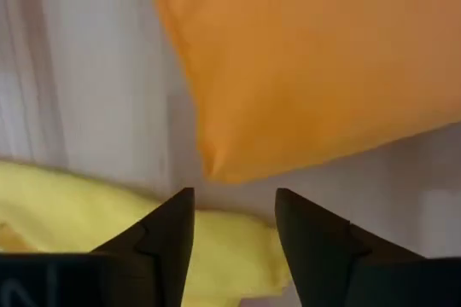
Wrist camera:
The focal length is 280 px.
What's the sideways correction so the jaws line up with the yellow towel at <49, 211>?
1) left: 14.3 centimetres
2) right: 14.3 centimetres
1) left: 14.3 centimetres
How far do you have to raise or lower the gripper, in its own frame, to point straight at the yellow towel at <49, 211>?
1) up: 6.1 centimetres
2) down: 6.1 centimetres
2) down: 6.1 centimetres
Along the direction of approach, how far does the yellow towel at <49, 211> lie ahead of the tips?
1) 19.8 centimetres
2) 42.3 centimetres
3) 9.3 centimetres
3) 9.3 centimetres
